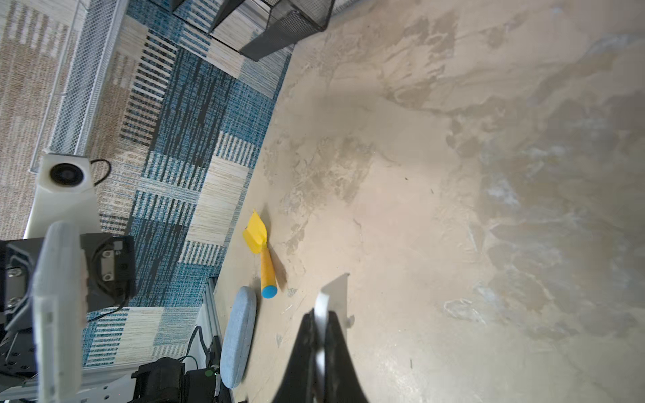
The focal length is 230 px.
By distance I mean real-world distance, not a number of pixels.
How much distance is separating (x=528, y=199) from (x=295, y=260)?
0.292m

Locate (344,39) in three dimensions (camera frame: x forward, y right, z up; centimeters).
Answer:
(40.3, 4.6, 26.4)

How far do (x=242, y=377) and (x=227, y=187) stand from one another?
0.462 metres

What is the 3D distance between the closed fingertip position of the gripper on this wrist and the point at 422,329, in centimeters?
14.1

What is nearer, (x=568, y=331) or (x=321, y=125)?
(x=568, y=331)

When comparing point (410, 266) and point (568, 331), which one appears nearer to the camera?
point (568, 331)

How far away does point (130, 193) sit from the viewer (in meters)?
0.580

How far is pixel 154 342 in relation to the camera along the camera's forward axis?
2.322 feet

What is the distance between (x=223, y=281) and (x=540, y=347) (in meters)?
0.635

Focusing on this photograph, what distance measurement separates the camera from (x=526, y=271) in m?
0.149

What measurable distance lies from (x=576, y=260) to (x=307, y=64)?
52.5 cm

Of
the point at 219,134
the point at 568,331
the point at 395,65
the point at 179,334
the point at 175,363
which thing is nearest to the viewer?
the point at 568,331

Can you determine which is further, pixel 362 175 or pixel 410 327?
pixel 362 175

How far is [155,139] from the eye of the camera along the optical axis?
576 millimetres

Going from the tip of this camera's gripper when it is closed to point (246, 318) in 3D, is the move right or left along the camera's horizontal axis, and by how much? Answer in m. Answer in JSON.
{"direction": "left", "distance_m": 0.128}

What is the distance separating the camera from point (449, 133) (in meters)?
0.212

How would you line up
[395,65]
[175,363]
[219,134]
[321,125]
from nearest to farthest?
[395,65] < [321,125] < [175,363] < [219,134]

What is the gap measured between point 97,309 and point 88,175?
0.119m

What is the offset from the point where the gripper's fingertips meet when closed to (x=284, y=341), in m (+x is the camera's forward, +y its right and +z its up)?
(0.246, -0.050, -0.150)

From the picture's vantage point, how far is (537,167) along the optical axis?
15.7cm

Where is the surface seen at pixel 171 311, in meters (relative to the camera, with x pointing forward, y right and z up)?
(0.711, -0.461, -0.330)

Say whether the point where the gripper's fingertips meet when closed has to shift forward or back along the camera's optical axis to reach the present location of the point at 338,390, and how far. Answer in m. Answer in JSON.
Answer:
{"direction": "back", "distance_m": 0.036}

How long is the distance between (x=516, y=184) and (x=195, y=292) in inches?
33.02

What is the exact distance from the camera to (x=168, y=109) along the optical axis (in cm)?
57.4

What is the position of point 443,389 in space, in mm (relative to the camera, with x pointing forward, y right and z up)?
(169, 94, -134)

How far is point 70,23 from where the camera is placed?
0.457 metres

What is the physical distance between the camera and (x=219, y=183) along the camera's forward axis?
682 millimetres
